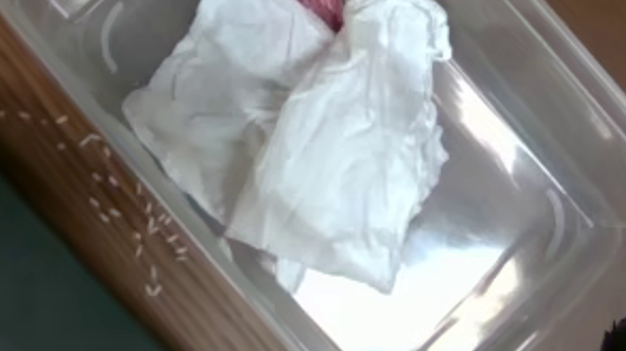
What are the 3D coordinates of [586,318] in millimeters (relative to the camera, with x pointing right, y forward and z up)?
(159, 423, -82)

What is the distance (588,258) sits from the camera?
0.421 meters

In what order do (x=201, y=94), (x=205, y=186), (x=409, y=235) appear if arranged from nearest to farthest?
(x=205, y=186) → (x=201, y=94) → (x=409, y=235)

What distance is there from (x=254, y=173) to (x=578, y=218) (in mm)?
204

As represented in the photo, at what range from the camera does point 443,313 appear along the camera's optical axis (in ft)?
1.352

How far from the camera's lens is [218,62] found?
37.4 cm

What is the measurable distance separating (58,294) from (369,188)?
181 millimetres

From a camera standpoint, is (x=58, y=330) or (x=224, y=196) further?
(x=58, y=330)

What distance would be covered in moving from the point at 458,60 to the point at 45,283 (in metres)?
0.267

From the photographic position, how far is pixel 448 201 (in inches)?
16.20

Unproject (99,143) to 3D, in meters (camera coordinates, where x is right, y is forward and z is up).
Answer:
(-0.121, 0.386, 0.018)

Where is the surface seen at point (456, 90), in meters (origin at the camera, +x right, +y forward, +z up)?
(0.084, 0.410, 0.051)

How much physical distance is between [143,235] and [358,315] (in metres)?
0.130

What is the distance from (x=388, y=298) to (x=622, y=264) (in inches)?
5.45

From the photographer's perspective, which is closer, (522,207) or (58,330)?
(58,330)

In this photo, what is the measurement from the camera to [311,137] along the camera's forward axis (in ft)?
1.118

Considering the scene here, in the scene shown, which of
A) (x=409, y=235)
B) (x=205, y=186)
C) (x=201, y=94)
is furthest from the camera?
(x=409, y=235)

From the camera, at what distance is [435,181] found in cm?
37.4

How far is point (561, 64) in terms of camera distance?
0.331 metres

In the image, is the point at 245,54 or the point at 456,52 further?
the point at 456,52

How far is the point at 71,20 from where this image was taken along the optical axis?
0.378 meters

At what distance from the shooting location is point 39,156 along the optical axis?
0.382 meters

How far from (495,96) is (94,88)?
0.760ft
